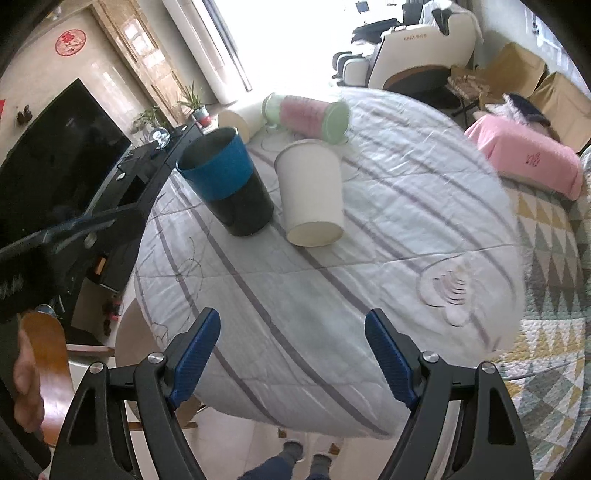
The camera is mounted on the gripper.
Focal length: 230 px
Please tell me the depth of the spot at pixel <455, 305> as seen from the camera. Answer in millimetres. approx. 159 millimetres
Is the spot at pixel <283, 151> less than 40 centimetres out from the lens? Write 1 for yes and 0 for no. 1
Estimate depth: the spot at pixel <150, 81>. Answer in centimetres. approx. 131.7 centimetres
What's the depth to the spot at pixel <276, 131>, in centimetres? approx. 34.5 centimetres
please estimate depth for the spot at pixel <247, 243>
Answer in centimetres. approx. 25.2 centimetres
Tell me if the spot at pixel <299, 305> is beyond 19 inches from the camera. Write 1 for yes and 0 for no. 0
